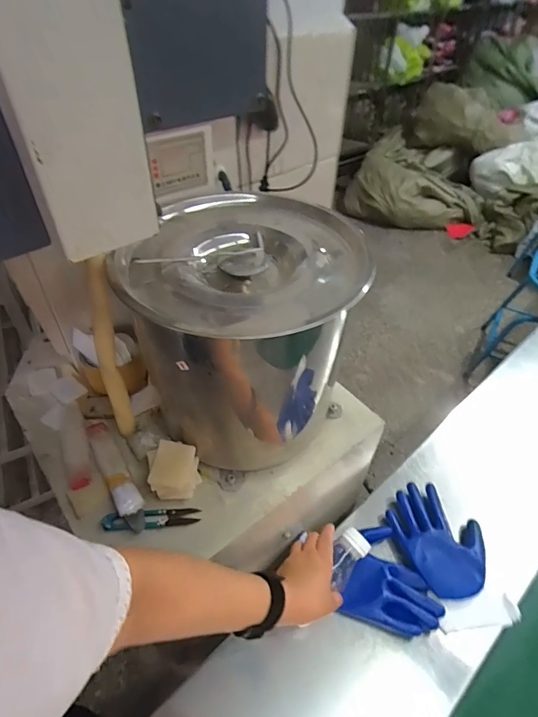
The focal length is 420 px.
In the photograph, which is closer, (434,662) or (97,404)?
(97,404)

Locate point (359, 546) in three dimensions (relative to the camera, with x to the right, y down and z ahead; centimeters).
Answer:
(12.2, 25.4, 57.3)

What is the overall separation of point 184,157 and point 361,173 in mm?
2459

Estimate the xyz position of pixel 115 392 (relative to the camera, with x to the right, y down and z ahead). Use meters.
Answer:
(-0.191, 0.043, 0.530)

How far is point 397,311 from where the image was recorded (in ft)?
7.278

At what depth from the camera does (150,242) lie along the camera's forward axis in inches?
17.58

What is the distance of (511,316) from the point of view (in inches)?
77.93

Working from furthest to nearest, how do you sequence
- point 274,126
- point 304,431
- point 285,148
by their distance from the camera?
point 285,148 → point 274,126 → point 304,431

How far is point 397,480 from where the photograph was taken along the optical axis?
2.309 feet

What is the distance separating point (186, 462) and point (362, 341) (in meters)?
1.751

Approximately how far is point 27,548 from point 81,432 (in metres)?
0.337

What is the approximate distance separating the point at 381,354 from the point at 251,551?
4.990 ft

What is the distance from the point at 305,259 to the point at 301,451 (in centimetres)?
25.3

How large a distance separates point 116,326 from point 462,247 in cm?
242.7

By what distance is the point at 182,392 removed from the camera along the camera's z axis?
0.564m

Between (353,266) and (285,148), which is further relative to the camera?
(285,148)

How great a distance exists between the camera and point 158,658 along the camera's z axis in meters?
1.145

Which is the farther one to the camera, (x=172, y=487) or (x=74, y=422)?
(x=74, y=422)

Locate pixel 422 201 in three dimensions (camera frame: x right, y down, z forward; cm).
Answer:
(92.7, -95.1, 256.6)

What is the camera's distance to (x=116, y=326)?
2.016 feet

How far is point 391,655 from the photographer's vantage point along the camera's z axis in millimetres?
1172

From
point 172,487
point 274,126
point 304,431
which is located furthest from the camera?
point 274,126

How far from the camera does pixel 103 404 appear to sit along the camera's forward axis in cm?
59.3
